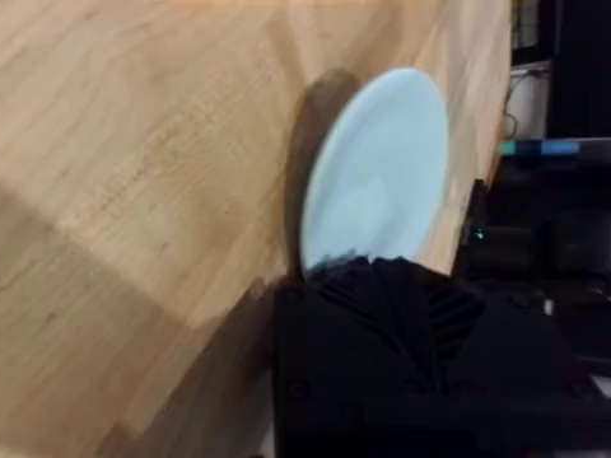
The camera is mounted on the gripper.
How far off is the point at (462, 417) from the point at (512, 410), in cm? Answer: 1.2
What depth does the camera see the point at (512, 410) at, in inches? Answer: 4.4
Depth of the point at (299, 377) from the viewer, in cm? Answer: 13.0
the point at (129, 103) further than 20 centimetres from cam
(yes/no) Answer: no
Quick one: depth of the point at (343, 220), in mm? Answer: 193
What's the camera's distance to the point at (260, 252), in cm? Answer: 16.0
